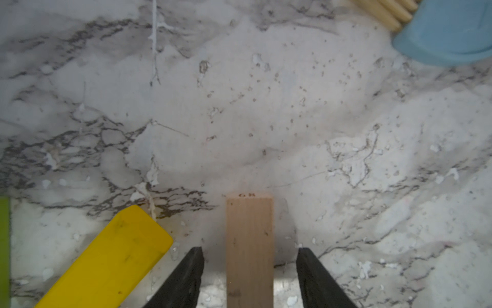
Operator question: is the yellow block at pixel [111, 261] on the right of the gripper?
no
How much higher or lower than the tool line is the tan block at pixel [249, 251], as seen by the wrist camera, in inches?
up: 0.4
